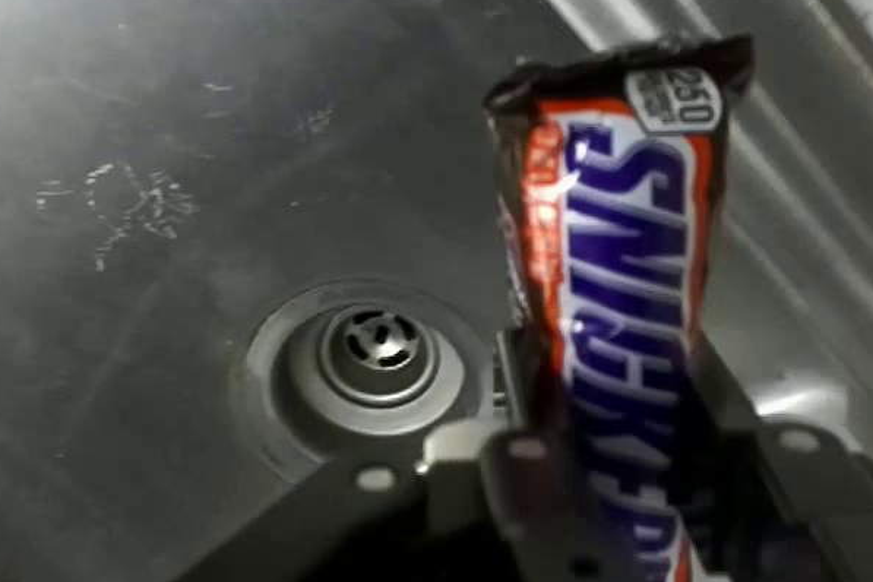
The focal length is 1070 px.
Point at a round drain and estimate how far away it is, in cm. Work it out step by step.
Location: (363, 348)
Edges: (234, 405), (472, 329)
Apparent size = √((472 − 234)² + (405 − 329)²) = 250 px
Physical size ≈ 11.2 cm
Depth = focal length × physical size / apparent size = 1070 × 11.2 / 250 = 47.9 cm
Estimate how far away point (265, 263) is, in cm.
43.7
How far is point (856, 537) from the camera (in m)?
0.100
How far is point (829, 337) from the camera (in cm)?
29.1
